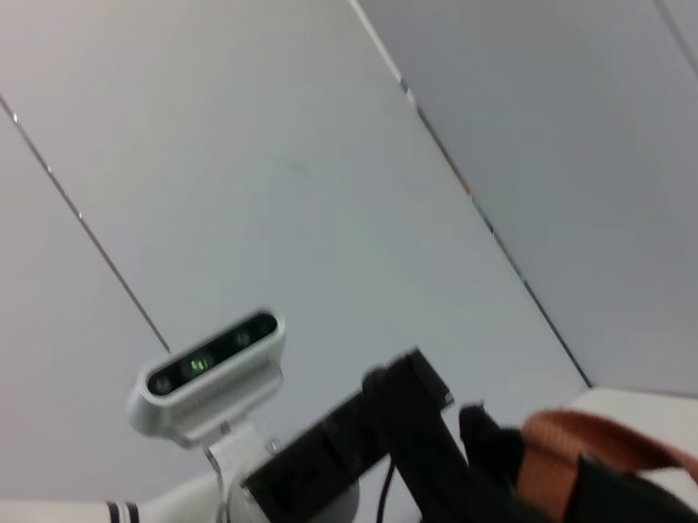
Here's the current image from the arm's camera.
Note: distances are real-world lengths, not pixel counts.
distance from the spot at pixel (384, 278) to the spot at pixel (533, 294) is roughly 0.211 meters
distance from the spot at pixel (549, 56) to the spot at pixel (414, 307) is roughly 0.365 meters
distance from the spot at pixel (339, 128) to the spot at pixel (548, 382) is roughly 0.444 meters
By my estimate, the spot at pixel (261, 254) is 0.914 meters from the camera.
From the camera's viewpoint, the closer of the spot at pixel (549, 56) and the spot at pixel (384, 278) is the spot at pixel (549, 56).
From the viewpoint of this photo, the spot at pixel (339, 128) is 0.950 meters away.
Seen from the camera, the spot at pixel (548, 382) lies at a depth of 1.000 meters.
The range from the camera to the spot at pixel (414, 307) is 0.961 meters.
